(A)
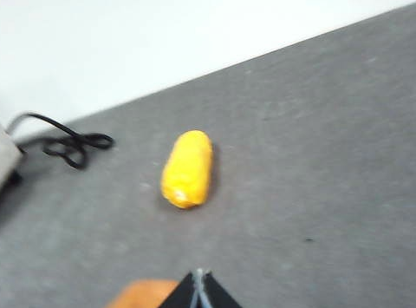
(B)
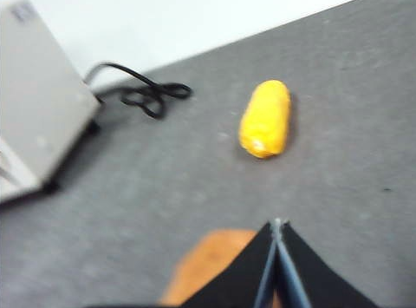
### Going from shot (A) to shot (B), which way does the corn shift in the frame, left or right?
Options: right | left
right

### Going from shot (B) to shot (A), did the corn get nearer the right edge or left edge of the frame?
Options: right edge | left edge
left edge

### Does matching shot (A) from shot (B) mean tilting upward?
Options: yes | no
yes

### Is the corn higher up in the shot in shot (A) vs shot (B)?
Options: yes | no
no

